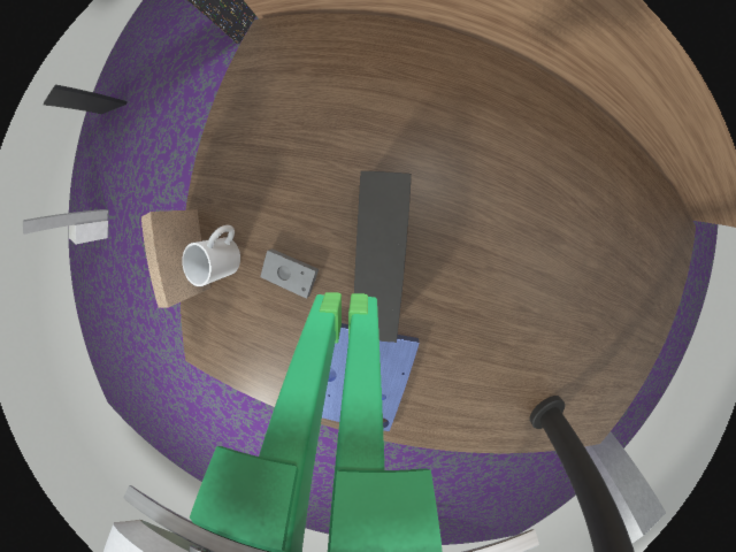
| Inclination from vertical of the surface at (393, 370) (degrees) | 90° |
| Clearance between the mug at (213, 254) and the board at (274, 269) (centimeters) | 5 cm |
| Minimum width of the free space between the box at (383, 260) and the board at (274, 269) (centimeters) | 7 cm |
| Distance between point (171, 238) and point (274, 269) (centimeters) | 19 cm |
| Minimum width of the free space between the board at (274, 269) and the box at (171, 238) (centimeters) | 13 cm |
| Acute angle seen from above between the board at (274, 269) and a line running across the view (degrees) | 22° |
